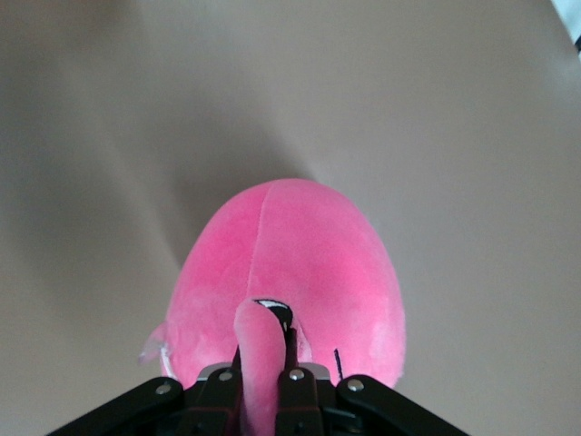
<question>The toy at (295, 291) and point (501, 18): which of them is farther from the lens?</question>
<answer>Point (501, 18) is farther.</answer>
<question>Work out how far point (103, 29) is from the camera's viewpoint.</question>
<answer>It's about 36.2 cm away.</answer>
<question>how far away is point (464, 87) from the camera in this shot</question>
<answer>Estimated at 36.5 cm.</answer>
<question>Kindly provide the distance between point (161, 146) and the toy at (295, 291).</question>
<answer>My estimate is 26.7 cm.</answer>
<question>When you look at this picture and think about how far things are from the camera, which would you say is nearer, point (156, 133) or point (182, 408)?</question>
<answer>Closer: point (182, 408)</answer>
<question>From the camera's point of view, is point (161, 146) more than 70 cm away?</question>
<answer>no</answer>
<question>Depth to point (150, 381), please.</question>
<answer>The depth is 11.2 cm.</answer>
